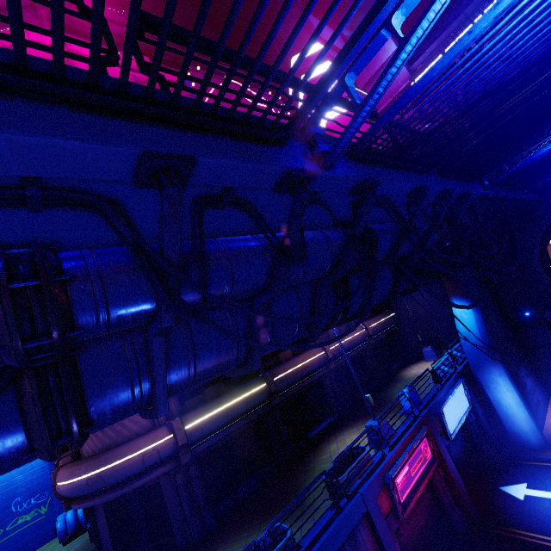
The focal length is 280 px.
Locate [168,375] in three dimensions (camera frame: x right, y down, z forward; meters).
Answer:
(-1.39, 1.30, 3.57)

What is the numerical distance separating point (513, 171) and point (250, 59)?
9.34 m

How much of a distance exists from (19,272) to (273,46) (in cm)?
3715

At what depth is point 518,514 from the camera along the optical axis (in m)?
11.8

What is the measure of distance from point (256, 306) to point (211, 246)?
48.1 inches

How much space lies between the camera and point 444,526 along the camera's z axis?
39.5ft

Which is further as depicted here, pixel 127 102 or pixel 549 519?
pixel 549 519

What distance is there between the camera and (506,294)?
19766mm

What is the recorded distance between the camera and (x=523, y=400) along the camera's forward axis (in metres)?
15.1

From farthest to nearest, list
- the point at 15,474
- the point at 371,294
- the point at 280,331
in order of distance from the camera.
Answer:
the point at 15,474 → the point at 371,294 → the point at 280,331

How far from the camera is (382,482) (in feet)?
33.1

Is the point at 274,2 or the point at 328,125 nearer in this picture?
the point at 328,125

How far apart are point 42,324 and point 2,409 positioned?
1.13m

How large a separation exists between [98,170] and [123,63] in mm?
711

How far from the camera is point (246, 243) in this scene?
11.9 ft

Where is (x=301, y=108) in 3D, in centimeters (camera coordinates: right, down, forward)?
(26, -163, 268)

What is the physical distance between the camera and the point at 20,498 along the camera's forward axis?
17.7 meters

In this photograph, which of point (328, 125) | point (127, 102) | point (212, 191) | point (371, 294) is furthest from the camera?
point (328, 125)

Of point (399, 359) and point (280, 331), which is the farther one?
point (399, 359)

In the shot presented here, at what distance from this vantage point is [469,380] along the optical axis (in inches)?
677

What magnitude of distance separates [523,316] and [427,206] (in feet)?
60.6

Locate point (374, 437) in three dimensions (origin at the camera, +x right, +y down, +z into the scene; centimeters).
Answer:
(445, 732, 1243)

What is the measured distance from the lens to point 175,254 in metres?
2.43
